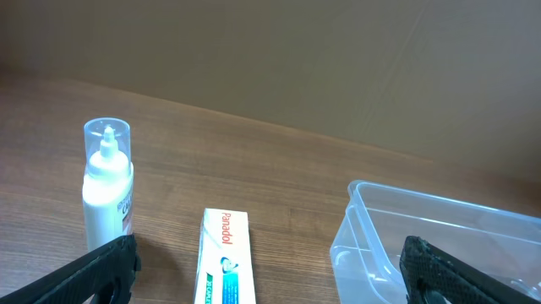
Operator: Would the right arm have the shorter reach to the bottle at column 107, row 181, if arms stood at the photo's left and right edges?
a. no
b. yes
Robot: a
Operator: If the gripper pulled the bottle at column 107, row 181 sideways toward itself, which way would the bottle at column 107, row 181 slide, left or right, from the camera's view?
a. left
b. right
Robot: b
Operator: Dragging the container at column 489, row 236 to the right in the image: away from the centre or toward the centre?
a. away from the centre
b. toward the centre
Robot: a
